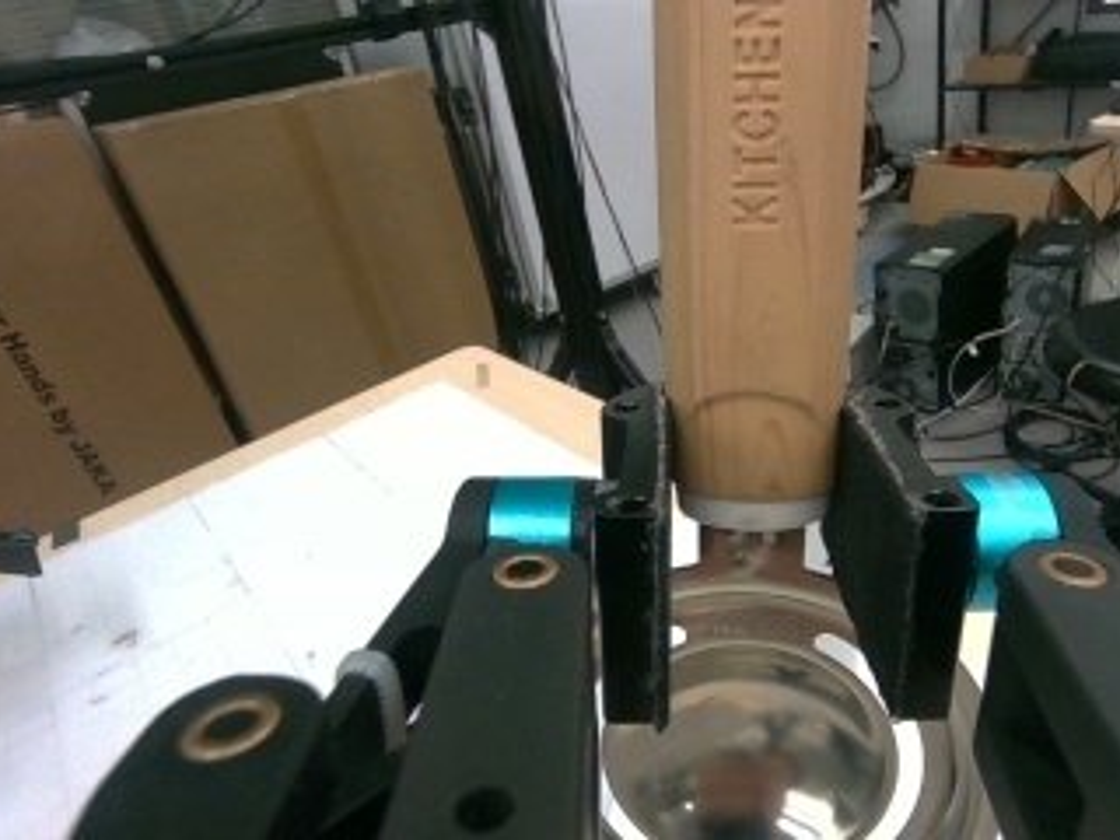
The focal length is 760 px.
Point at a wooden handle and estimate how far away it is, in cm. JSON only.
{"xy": [761, 61], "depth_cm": 8.7}
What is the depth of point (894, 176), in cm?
339.8
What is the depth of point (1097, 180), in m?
2.450
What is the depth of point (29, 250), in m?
1.682
